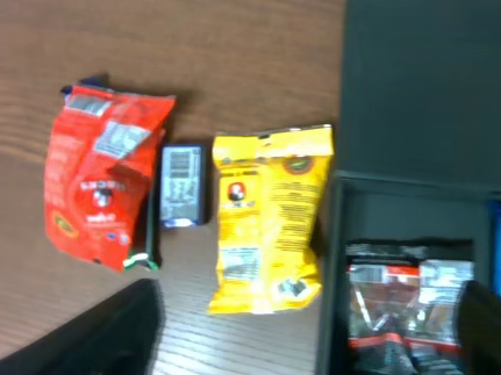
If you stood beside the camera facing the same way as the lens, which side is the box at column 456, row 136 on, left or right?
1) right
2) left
1
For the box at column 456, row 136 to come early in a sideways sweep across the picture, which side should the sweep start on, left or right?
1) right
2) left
1
